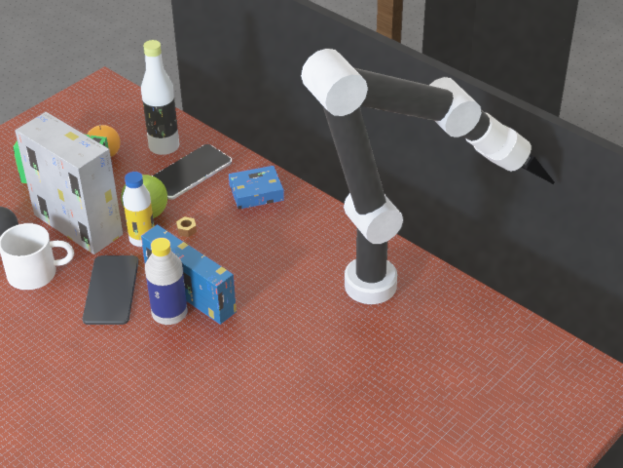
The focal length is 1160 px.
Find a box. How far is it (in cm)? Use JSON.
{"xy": [199, 277], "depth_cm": 187.6}
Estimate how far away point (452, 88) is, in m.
1.841
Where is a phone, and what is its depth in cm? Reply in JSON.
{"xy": [192, 170], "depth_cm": 219.4}
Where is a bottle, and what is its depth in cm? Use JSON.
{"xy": [165, 284], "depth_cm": 185.0}
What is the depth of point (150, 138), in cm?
222.8
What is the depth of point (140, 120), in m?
2.324
